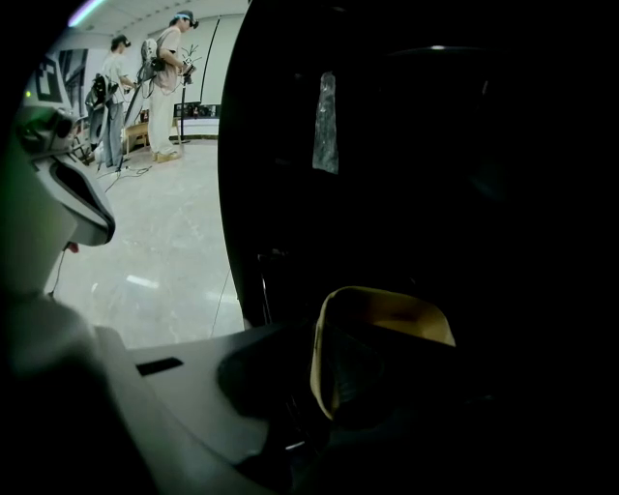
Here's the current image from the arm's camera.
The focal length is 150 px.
Input: does the camera sit more than 3600 mm from the spot at pixel <210, 134>
Output: No.
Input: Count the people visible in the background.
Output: There are two people in the background.
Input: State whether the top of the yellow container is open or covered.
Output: Open at the top
Input: In three-dimensional space, how far apart are the spot at pixel <211, 307> and the spot @ <387, 310> in millimeters? Roughly is fine.
Output: 431
Input: I want to know how far the spot @ <387, 310> is from the camera. I need it in millimeters. Roughly is fine.
Output: 151
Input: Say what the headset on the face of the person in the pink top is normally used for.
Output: It is normally used for viewing virtual reality or a remote camera feed.
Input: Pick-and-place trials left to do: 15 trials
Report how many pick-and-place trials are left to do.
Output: 15 trials
